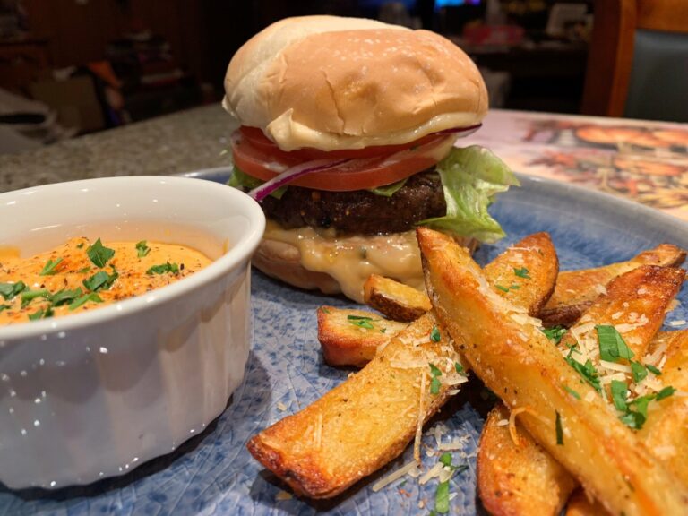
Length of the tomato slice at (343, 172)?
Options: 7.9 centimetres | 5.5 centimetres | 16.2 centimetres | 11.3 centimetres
7.9 centimetres
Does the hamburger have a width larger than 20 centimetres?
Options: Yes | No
No
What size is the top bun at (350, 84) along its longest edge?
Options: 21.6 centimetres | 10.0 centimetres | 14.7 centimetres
10.0 centimetres
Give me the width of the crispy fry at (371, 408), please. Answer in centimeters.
2.5 centimetres
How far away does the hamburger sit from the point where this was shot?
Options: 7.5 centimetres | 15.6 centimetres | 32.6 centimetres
32.6 centimetres
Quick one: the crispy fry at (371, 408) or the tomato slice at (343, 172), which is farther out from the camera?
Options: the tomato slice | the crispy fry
the tomato slice
